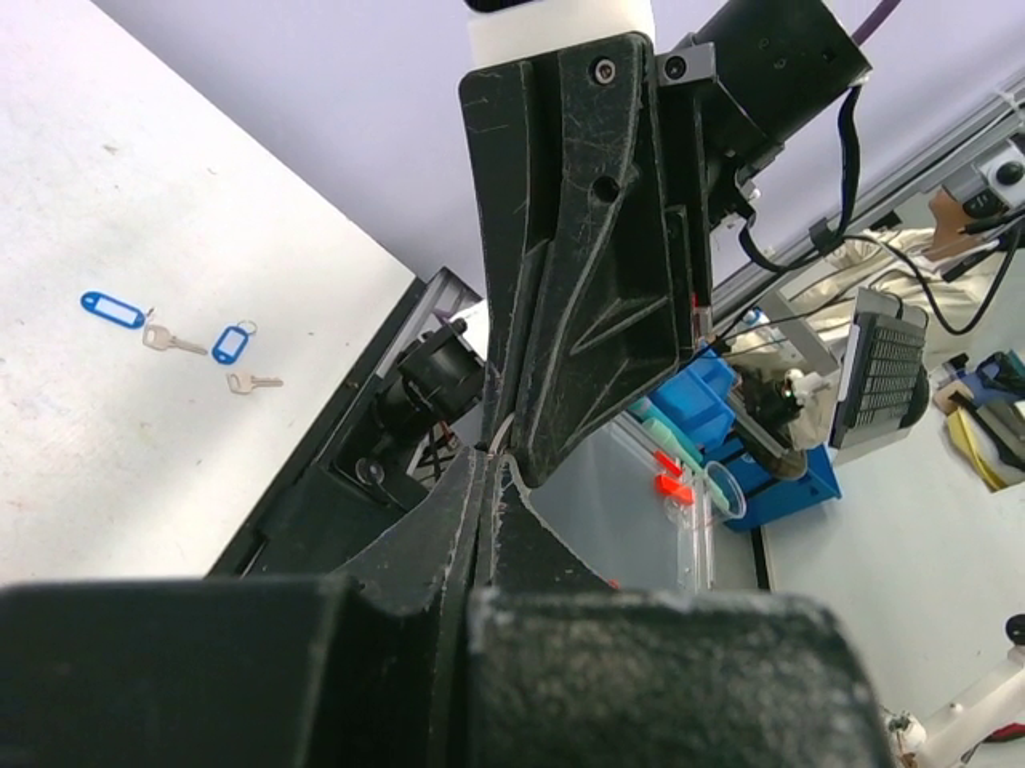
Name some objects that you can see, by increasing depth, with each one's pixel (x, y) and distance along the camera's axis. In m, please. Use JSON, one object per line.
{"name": "blue key tag", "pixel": [119, 312], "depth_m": 0.528}
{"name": "silver key", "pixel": [159, 338], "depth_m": 0.540}
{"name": "silver key", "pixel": [241, 383], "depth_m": 0.573}
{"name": "blue key tag", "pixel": [233, 341], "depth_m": 0.591}
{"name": "black keyboard", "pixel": [883, 376], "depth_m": 0.703}
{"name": "red plastic clip", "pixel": [667, 485], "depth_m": 0.980}
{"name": "blue plastic bin", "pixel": [767, 500], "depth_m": 2.687}

